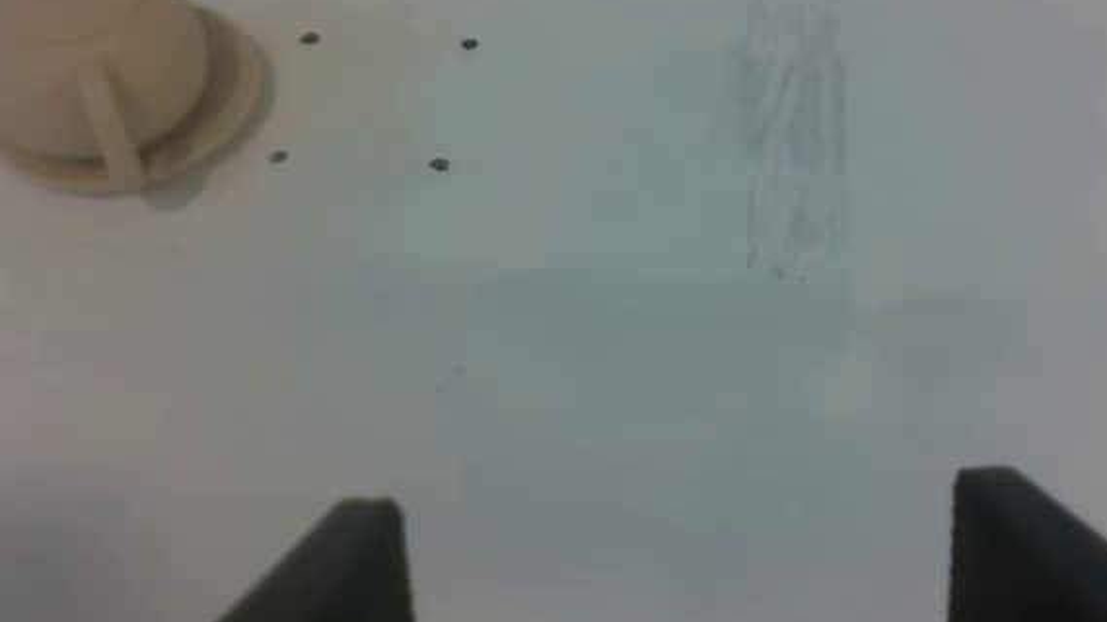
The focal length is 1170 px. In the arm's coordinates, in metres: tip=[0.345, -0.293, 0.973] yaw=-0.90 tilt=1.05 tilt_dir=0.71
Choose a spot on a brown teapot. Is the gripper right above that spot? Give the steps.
Brown teapot: at (88, 63)
Where the gripper would land: below the image
Error right in the image ≈ -0.207 m
Error up in the image ≈ 0.267 m
Image right, in the arm's axes = (cos(yaw), sin(yaw)) = (cos(-0.90), sin(-0.90)) = (0.622, -0.783)
Image up, in the arm's axes = (-sin(yaw), cos(yaw)) = (0.783, 0.622)
Move = error right × image right + error up × image up = -0.207 × (0.622, -0.783) + 0.267 × (0.783, 0.622) = (0.080, 0.328) m
New position = tip + move = (0.345, -0.293) + (0.080, 0.328) = (0.425, 0.035) m
Distance to move = √(0.080² + 0.328²) = 0.338 m
Lined up (within 0.02 m)? 0.338 ≥ 0.02, so no
